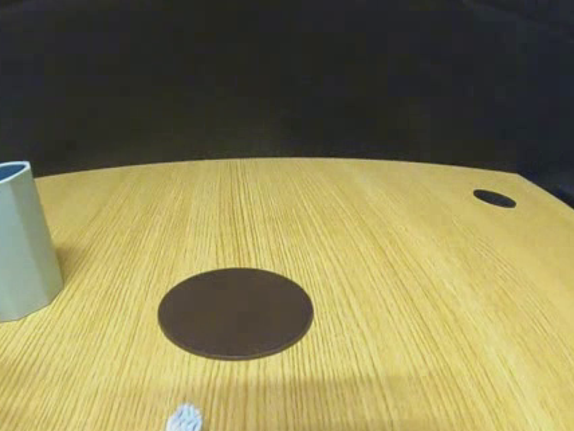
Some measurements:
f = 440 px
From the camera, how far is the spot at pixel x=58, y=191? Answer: ~17.7 inches
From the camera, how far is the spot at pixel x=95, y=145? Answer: ~20.3 inches
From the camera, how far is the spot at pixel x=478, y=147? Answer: ~21.3 inches
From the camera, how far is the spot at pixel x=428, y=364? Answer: ~7.8 inches
